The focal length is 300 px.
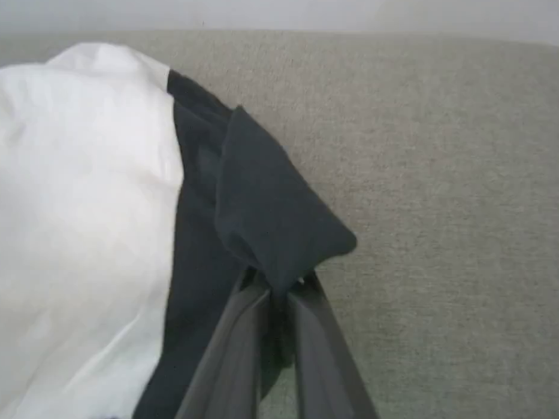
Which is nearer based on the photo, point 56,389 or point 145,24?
point 56,389

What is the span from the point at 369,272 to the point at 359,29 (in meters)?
0.341

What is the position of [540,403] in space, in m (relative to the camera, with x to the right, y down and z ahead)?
(0.124, 0.092, 0.127)

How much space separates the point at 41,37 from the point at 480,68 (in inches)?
15.53

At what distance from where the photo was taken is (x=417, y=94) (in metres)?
0.221

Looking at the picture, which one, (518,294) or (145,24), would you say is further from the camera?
(145,24)

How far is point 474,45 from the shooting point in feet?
0.845

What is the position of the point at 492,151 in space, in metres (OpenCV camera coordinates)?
(0.140, -0.039, 0.194)

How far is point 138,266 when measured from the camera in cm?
15.1

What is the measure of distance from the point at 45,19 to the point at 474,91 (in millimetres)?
524

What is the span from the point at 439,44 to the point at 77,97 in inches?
11.13

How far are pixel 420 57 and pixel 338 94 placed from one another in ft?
0.281

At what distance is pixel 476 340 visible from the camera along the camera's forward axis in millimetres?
140

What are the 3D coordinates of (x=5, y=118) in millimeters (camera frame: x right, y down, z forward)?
(-175, -58, 185)

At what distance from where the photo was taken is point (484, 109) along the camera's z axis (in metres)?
0.214

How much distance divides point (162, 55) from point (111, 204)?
154 mm

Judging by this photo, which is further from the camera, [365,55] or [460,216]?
[365,55]

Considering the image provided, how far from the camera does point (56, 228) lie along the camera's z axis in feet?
0.531

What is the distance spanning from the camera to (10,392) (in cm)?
12.7

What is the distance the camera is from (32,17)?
39.9 centimetres

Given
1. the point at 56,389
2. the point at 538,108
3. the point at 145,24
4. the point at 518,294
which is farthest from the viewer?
the point at 145,24

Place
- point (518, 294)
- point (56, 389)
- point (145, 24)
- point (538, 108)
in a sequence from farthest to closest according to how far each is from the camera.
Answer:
point (145, 24) > point (538, 108) > point (518, 294) > point (56, 389)

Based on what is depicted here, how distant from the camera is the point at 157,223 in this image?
15.9cm
